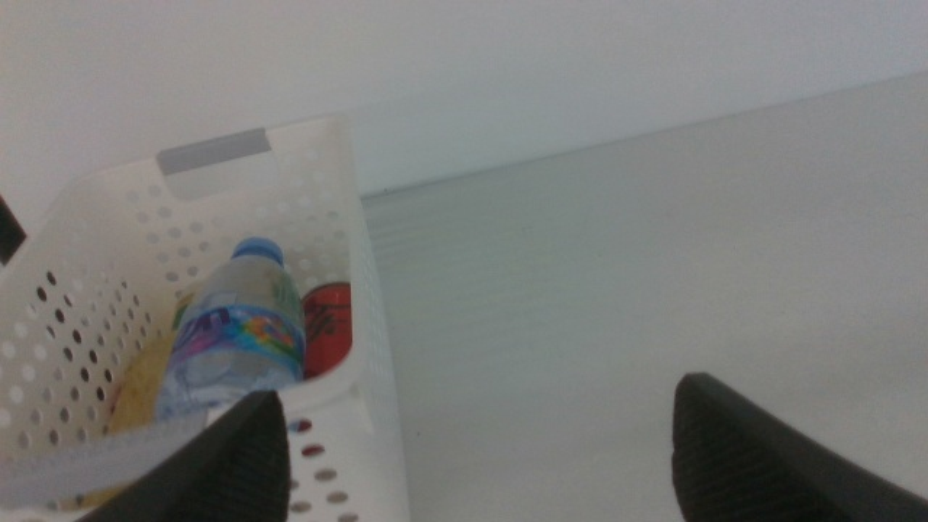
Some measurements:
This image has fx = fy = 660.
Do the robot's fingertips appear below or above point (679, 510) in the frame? above
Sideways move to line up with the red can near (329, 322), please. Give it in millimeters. left 88
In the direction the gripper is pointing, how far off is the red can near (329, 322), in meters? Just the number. 0.272
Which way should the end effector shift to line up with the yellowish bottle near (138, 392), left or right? left
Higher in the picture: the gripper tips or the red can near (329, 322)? the red can near (329, 322)
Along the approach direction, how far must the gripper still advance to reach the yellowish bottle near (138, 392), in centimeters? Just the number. 25.8
